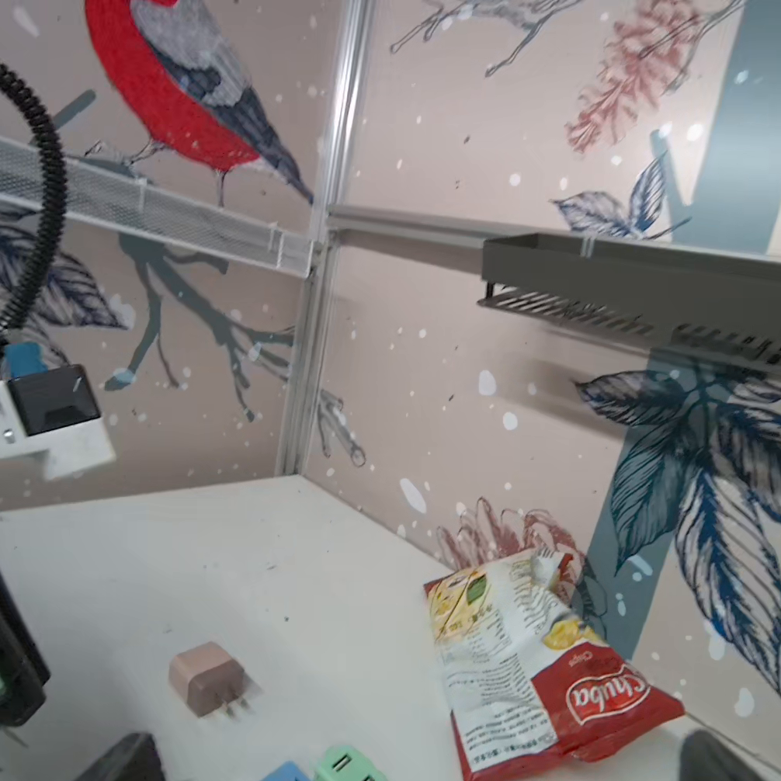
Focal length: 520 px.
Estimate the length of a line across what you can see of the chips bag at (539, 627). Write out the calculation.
Physical size ≈ 20.1 cm
Edges: (519, 553), (576, 758)
Size in pixels = √((576 - 519)² + (758 - 553)²) = 213 px
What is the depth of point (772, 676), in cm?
53.2
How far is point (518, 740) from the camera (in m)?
0.42
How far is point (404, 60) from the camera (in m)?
0.78
